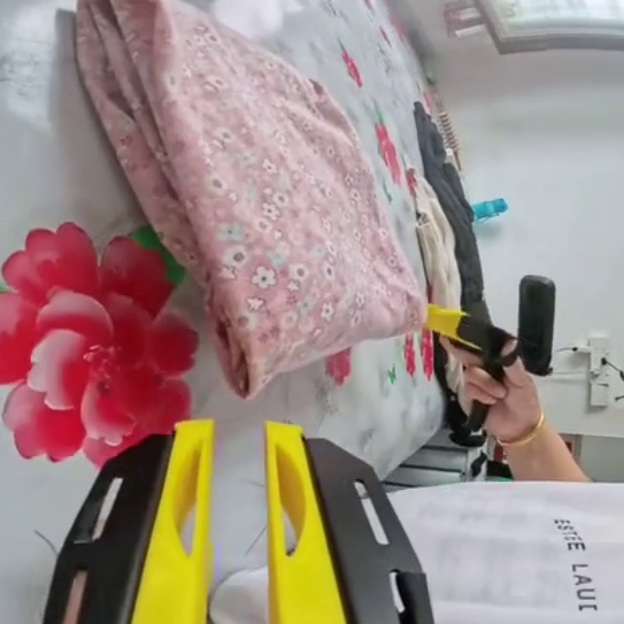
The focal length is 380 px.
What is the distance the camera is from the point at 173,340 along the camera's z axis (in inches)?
8.20

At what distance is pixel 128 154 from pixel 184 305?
0.09 meters

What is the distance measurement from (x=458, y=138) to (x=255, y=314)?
85.19 inches

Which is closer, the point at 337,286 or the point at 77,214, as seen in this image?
the point at 77,214

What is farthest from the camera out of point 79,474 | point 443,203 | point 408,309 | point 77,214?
point 443,203

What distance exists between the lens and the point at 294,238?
0.720 feet

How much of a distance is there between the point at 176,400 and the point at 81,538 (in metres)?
0.14

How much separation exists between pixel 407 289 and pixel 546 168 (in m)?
1.84

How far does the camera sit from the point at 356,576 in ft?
0.21

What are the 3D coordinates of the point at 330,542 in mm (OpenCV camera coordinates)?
(6, 50, 73)

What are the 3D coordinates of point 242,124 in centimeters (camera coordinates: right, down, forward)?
(-3.7, -11.3, 21.6)

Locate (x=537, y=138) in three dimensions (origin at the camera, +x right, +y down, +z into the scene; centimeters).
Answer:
(113.7, -93.5, 171.2)

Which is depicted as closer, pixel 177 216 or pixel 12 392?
pixel 12 392

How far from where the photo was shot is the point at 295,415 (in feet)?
1.01

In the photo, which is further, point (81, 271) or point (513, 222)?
point (513, 222)

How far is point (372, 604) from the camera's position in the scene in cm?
5.8

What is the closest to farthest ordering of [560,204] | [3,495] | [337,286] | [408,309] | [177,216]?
[3,495] < [177,216] < [337,286] < [408,309] < [560,204]

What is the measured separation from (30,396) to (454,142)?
7.007 ft

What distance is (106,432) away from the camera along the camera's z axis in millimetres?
158

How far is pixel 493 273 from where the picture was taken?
1.81m

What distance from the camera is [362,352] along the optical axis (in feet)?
1.50

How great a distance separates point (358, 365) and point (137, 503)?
38.0 cm

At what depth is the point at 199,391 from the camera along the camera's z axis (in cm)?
21.8
